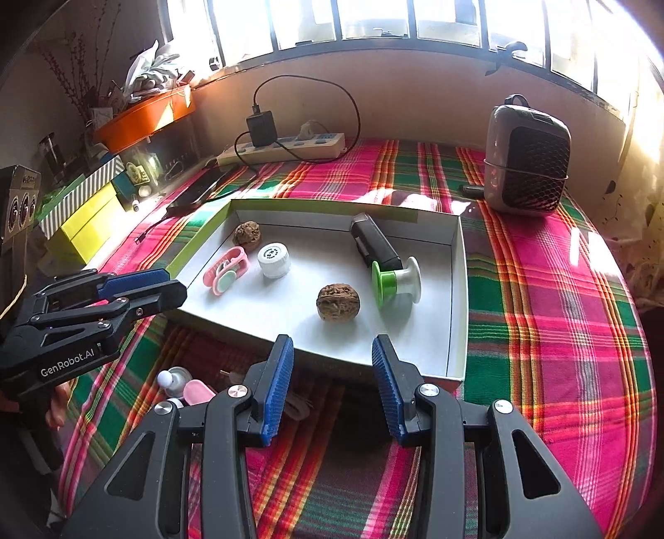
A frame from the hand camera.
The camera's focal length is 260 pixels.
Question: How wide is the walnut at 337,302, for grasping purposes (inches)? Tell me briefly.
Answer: Around 1.2 inches, I'd say.

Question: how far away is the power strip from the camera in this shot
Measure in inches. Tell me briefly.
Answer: Somewhere near 15.1 inches.

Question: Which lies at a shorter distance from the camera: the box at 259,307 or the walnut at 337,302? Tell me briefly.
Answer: The walnut.

